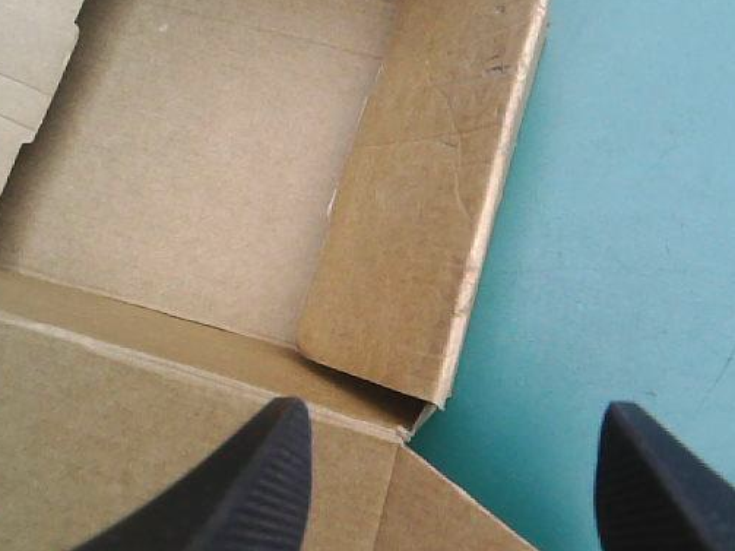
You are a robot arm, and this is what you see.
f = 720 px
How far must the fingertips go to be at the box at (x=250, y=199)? 24.6 cm
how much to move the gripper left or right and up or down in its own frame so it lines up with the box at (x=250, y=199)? left 9.4 cm; down 2.0 cm
